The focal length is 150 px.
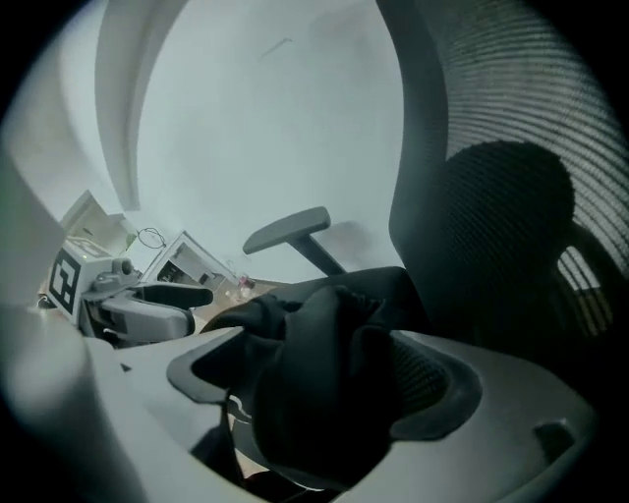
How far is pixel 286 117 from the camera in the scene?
0.800 feet

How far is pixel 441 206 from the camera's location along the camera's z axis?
0.118 metres

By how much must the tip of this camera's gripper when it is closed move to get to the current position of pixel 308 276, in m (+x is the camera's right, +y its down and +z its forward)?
(-0.031, 0.071, 0.680)

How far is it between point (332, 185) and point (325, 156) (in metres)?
0.072

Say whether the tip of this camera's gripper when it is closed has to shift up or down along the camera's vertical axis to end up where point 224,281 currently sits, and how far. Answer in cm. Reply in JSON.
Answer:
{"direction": "down", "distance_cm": 25.8}

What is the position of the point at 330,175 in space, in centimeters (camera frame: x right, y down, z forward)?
(3.7, -18.4, 32.6)

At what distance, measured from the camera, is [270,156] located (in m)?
0.328

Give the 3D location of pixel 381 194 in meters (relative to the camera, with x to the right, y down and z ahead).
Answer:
(0.156, -0.140, 0.318)

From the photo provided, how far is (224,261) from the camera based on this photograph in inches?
44.08

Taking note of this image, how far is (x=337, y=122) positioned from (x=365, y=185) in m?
0.148

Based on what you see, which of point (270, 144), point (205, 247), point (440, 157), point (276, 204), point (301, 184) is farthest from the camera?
point (205, 247)

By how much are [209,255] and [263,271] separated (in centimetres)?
60.7

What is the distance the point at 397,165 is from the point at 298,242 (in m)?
0.277

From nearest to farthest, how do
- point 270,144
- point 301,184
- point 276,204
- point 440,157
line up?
point 440,157 < point 270,144 < point 301,184 < point 276,204

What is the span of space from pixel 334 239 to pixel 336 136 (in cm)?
31.0

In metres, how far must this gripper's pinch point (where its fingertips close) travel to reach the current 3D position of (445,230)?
0.157

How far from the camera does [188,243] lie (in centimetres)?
98.0

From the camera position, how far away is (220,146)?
1.090 ft

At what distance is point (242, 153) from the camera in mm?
339

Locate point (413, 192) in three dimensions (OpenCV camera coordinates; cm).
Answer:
(12.0, -7.5, 15.5)

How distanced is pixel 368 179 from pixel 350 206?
0.091 meters

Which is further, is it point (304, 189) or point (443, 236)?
point (304, 189)

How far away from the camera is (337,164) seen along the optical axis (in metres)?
0.300

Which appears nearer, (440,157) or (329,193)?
(440,157)

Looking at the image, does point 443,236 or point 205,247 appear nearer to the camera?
point 443,236

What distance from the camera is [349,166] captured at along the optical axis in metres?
0.295

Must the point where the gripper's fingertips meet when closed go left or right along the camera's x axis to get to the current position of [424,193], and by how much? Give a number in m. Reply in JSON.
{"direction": "right", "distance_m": 0.129}
